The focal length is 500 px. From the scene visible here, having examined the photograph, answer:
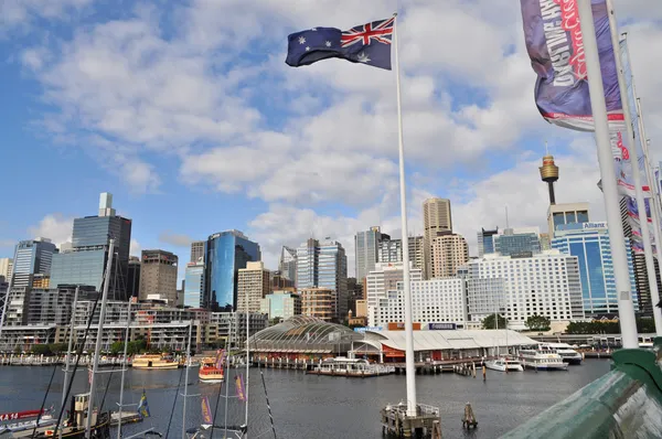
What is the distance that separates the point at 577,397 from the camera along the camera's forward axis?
2732mm

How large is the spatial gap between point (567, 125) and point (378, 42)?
587 inches

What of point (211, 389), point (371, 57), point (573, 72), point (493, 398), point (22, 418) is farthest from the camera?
point (211, 389)

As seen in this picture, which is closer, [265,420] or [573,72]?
[573,72]

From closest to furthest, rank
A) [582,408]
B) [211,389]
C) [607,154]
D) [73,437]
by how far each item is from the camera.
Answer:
[582,408]
[607,154]
[73,437]
[211,389]

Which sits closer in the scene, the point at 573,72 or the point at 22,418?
the point at 573,72

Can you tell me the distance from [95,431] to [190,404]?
19.5m

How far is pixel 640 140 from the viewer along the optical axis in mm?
19594

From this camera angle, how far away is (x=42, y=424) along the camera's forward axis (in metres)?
40.2

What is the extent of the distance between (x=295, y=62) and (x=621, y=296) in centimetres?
2031

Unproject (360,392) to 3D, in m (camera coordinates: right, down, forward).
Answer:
(3.80, 22.46, 65.38)

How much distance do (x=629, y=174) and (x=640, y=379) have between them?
15.3m

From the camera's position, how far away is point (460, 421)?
4388cm

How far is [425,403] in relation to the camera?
2153 inches

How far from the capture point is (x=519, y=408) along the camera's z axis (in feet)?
167

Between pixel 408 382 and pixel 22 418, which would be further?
pixel 22 418

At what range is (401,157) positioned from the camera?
26250 mm

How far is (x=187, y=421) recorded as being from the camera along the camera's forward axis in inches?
1868

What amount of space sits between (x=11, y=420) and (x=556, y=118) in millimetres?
54109

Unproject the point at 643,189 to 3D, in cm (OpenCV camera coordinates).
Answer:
(1117, -108, 1795)

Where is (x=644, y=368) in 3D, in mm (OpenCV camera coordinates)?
(2299, 1095, 3682)

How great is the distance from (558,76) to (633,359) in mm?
9947

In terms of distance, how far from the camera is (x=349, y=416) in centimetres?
4775
